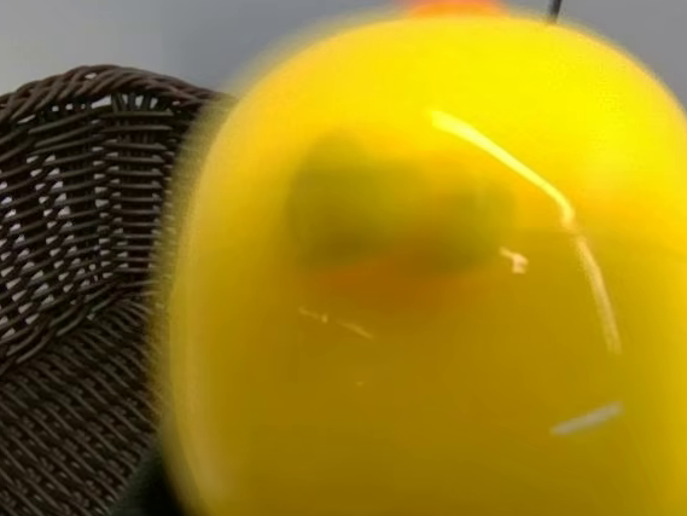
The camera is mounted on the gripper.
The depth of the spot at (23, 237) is 327mm.
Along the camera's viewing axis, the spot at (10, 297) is 325mm out.
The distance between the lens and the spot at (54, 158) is 331mm.
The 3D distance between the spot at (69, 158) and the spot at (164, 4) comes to 80mm.
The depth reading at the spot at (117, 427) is 312mm.
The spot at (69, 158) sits 335mm from the camera.
